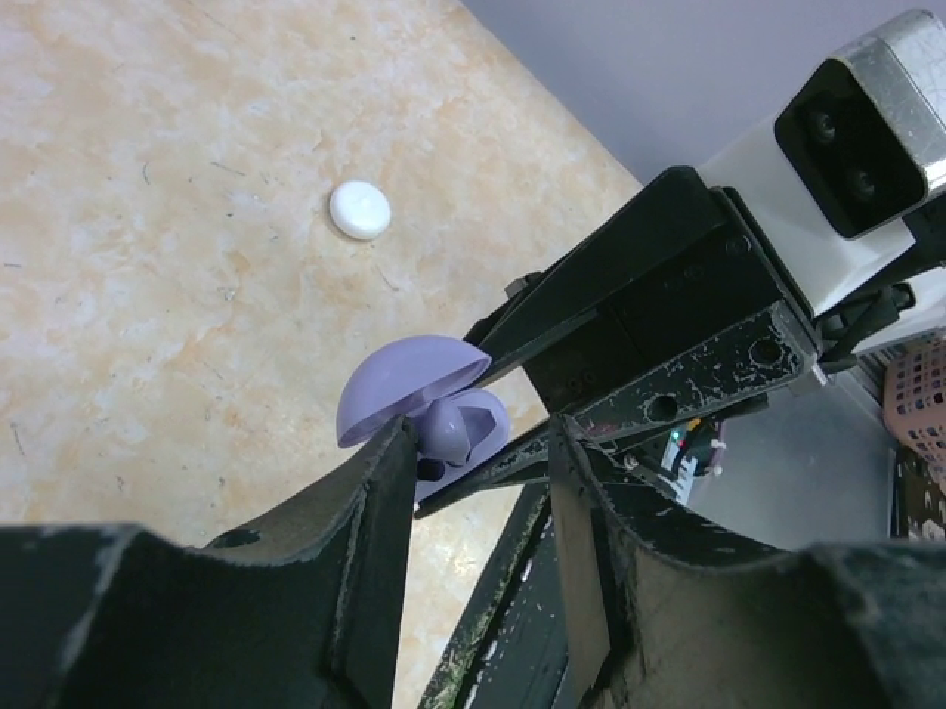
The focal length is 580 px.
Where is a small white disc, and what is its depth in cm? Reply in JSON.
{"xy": [359, 209], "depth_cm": 45.3}
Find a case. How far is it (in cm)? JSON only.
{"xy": [414, 387], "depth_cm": 14.3}
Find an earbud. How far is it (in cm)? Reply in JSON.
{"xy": [448, 429], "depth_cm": 15.3}
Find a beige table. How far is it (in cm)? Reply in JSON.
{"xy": [178, 296], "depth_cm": 37.9}
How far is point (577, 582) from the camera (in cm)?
9.7
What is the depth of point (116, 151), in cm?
38.9
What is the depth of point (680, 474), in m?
0.56
